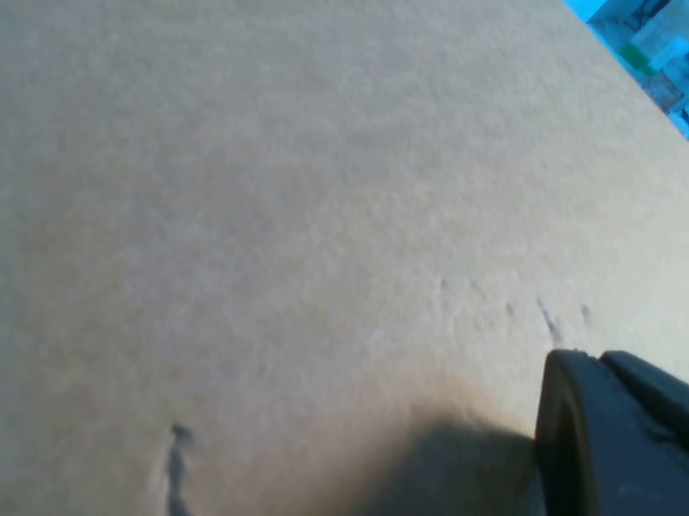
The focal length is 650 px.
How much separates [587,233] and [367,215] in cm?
7.3

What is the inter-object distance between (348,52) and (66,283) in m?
0.106

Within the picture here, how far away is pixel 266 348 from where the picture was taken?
117mm

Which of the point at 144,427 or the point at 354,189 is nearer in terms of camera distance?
the point at 144,427

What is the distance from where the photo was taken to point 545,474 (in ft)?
0.377

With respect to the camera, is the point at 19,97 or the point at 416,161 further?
the point at 416,161

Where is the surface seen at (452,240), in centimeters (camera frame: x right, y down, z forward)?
(2.5, -0.6, 15.7)

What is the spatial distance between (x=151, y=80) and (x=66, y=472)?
83 mm

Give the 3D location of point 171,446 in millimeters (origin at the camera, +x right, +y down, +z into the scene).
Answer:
(-27, 28, 100)

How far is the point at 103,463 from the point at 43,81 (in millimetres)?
75

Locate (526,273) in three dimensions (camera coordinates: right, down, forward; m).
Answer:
(0.045, 0.002, 0.163)

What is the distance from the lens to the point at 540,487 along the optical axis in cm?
12.9

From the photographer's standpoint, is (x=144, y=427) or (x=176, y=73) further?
(x=176, y=73)

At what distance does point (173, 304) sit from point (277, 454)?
31 mm

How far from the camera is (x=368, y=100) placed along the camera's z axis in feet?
0.563

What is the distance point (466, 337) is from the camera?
0.141m

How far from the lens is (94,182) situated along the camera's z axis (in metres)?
0.119

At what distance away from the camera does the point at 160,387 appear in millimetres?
104

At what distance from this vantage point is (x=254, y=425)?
108mm

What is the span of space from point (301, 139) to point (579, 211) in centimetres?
8.8

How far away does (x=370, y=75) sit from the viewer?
17.9cm
